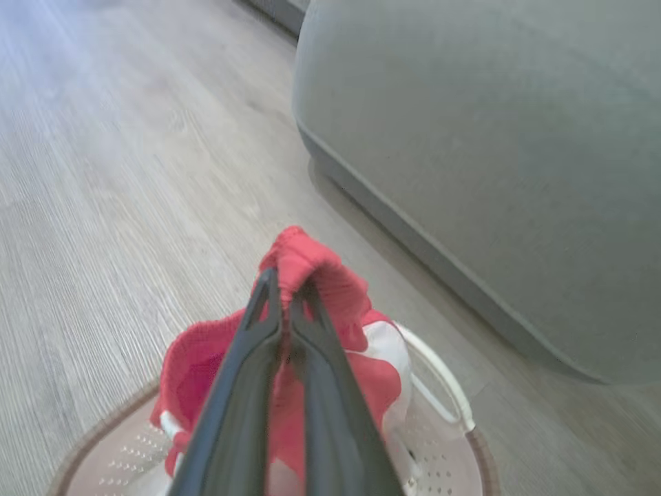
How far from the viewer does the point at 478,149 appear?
1.075ft

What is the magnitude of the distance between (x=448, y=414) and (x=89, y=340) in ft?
1.36

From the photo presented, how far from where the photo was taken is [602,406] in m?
0.49

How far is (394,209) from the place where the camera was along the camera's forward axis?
441 mm

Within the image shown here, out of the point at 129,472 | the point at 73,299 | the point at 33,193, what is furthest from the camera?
the point at 33,193

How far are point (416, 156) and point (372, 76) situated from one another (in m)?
0.10

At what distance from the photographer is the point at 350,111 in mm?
419

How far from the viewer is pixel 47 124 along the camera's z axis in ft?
1.87

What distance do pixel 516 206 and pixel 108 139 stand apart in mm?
657

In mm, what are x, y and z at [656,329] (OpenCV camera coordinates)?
(275, 69, 301)

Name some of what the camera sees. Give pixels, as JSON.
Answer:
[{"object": "clothing", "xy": [305, 265]}]

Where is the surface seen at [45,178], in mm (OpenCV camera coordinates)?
(-479, -117, 505)

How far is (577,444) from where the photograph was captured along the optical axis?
456mm

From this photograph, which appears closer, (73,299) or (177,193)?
(73,299)

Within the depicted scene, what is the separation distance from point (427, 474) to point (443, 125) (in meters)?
0.34

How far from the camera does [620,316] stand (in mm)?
313

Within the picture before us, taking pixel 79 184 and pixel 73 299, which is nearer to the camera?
pixel 73 299

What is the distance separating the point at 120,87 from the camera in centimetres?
66.1
